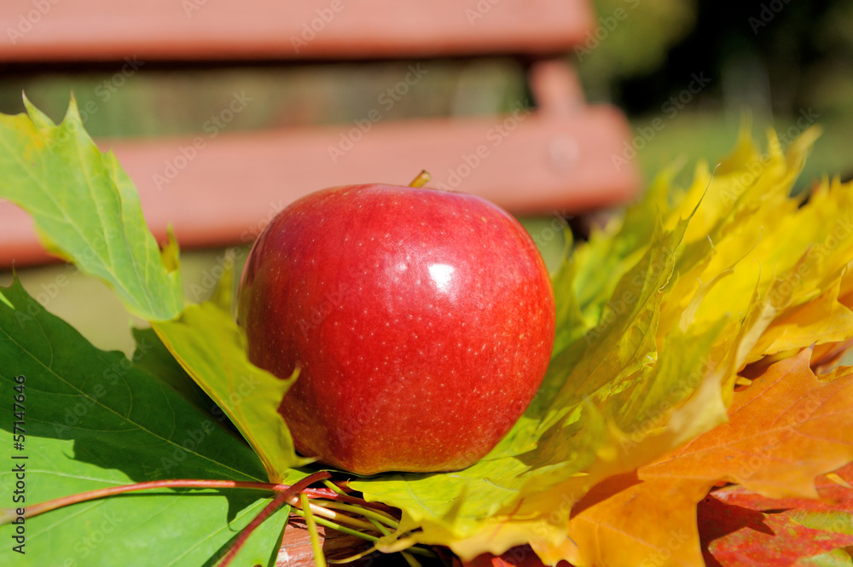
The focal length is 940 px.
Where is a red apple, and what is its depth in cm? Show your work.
Location: (398, 323)
Endpoints: (247, 264), (539, 379)
Size in the image = √((539 - 247)² + (379 - 264)²) = 314 px
Physical size ≈ 7.8 cm
Depth = focal length × physical size / size in the image = 940 × 7.8 / 314 = 23.4 cm
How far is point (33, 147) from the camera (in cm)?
21.1
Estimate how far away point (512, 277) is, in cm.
23.9
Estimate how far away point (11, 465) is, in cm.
21.9
